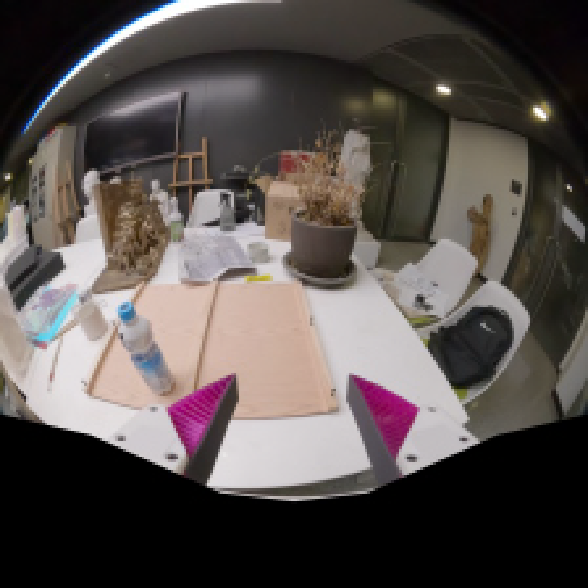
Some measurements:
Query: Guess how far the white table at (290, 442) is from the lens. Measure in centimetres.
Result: It's 33.8 centimetres away.
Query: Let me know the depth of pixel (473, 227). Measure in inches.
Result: I'd estimate 99.7 inches.
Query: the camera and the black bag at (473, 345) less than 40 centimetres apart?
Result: No.
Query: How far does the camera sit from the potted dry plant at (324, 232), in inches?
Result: I'd estimate 26.4 inches.
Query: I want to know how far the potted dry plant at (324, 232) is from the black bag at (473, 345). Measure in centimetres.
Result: roughly 78.3 centimetres
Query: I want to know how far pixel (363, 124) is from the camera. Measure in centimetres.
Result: Its depth is about 223.9 centimetres.
